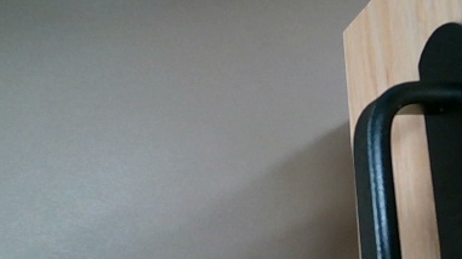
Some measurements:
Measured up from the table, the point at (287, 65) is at 0.0 cm.
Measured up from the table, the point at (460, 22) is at 25.3 cm.
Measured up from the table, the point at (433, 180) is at 23.5 cm.
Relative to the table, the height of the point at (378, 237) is 25.8 cm.
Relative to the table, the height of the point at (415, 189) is 22.4 cm.
